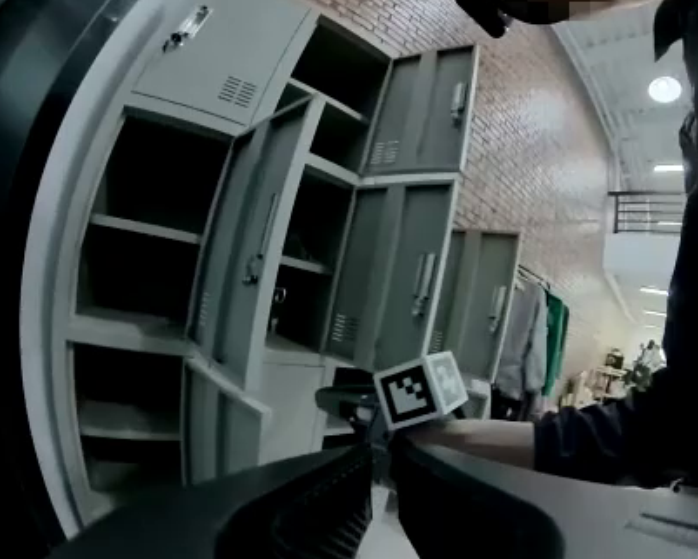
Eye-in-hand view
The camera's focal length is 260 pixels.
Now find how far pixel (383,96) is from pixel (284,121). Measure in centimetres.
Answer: Somewhere around 44.2 centimetres.
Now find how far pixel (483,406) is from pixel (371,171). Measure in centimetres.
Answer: Somewhere around 68.6 centimetres.
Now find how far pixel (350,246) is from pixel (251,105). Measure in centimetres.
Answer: Somewhere around 38.8 centimetres.
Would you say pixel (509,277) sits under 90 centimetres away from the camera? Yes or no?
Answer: Yes
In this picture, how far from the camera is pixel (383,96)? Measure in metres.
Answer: I'd estimate 0.689 metres.
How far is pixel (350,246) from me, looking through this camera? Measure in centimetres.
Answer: Depth: 64.2 centimetres.
